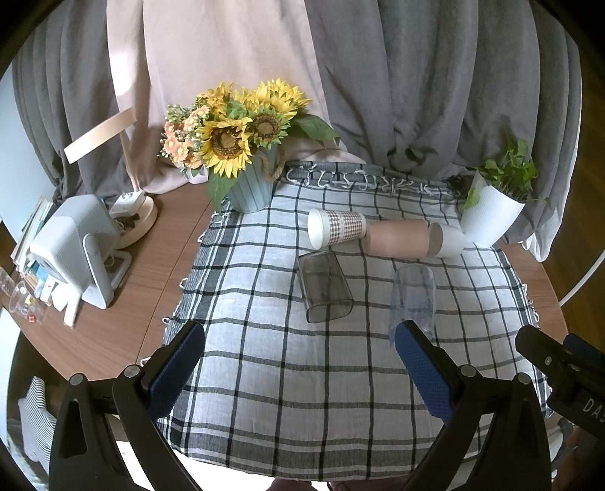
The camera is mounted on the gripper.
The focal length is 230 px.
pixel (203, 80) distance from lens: 14.3 in
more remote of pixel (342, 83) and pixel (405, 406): pixel (342, 83)
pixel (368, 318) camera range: 13.3 in
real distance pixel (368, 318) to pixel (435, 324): 4.7 in
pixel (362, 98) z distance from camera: 15.7 in
